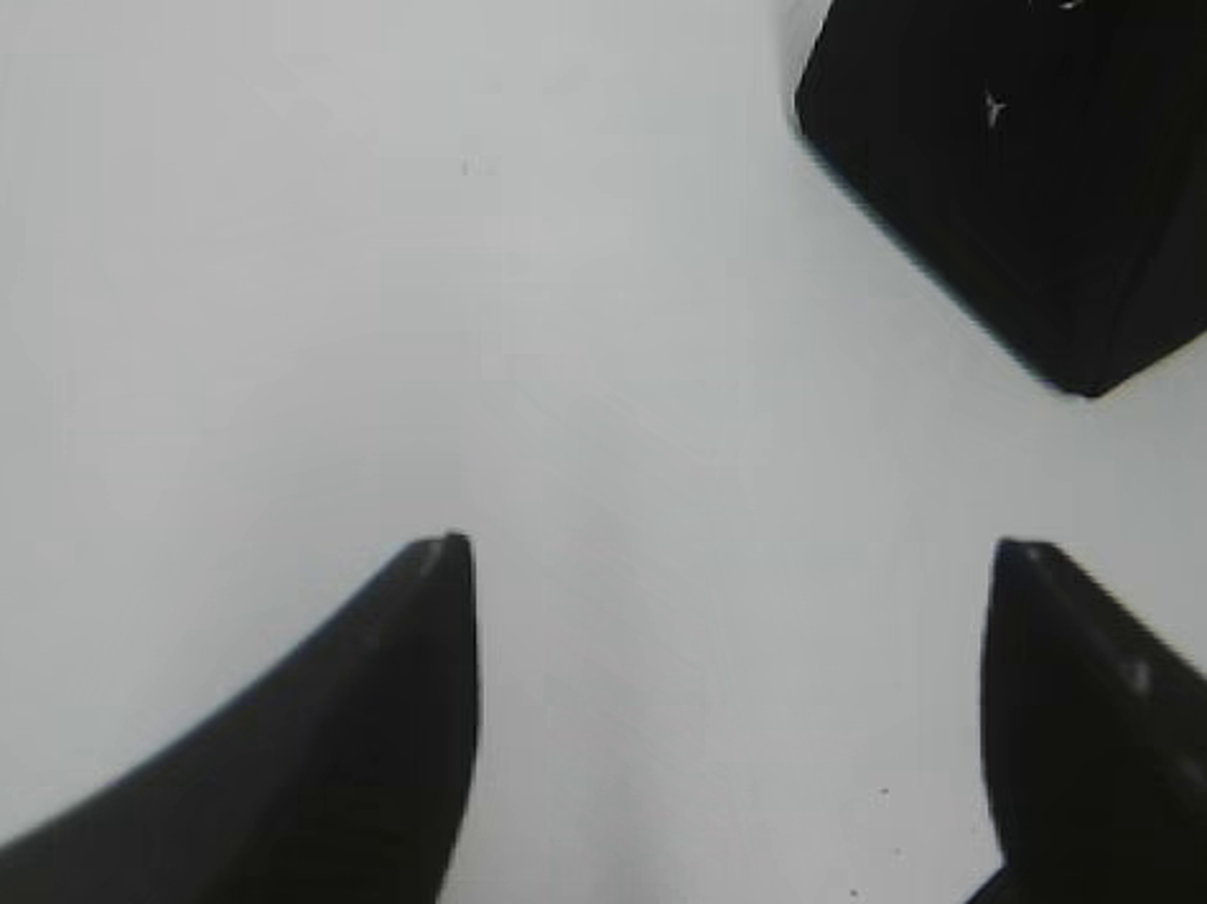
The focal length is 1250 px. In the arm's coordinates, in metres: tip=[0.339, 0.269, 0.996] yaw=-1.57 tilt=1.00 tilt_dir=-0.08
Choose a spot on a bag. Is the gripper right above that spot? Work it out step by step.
Bag: pixel (1114, 87)
Spot straight below the gripper: below the image
Gap right in the image ≈ 0.120 m
Gap up in the image ≈ 0.205 m
Image right, in the arm's axes = (cos(yaw), sin(yaw)) = (cos(-1.57), sin(-1.57)) = (0.001, -1.000)
Image up, in the arm's axes = (-sin(yaw), cos(yaw)) = (1.000, 0.001)
Move = gap right × image right + gap up × image up = 0.120 × (0.001, -1.000) + 0.205 × (1.000, 0.001) = (0.205, -0.120) m
Goal = tip + move = (0.339, 0.269) + (0.205, -0.120) = (0.544, 0.149) m
Distance to move = √(0.205² + (-0.120)²) = 0.238 m
Lined up (within 0.02 m)? 0.238 ≥ 0.02, so no
